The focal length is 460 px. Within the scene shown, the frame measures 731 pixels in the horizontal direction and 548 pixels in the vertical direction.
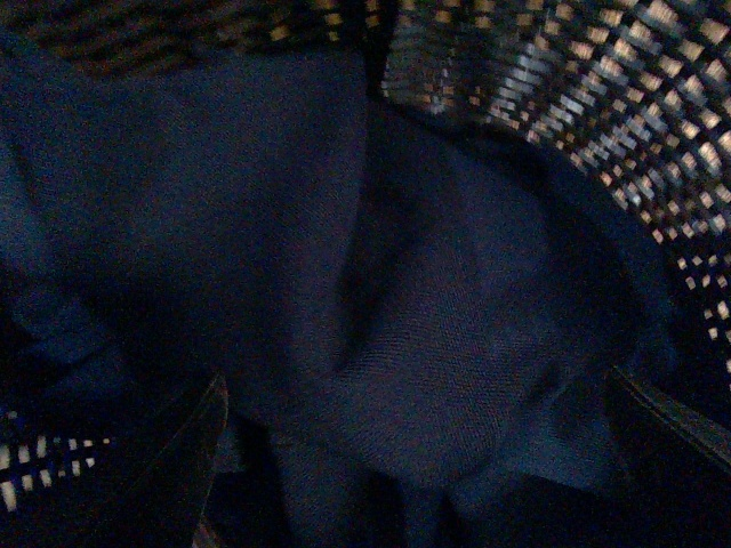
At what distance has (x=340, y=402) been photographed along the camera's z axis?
0.344 ft

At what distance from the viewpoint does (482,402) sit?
115 mm

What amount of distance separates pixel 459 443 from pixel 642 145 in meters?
0.173

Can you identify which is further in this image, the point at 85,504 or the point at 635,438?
the point at 635,438

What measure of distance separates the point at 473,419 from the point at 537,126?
7.03 inches

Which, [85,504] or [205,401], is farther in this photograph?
[205,401]

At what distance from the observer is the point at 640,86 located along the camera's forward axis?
18.7 centimetres

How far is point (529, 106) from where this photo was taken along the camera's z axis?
0.231 meters

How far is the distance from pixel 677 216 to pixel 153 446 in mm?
223

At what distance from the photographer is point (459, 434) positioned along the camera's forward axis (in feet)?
0.368

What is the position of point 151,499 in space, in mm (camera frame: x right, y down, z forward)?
(-34, 35, 72)

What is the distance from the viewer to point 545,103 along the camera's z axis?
0.224 m

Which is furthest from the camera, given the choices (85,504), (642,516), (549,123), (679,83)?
(549,123)

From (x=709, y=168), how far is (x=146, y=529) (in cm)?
22.2

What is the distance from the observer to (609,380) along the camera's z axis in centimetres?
9.4

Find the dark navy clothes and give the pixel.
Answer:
(378, 309)

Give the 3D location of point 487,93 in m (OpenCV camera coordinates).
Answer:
(0.063, -0.097, 0.235)

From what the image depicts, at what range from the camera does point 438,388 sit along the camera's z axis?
0.364ft

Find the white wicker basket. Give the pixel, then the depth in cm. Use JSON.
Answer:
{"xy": [594, 103], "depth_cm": 20.9}
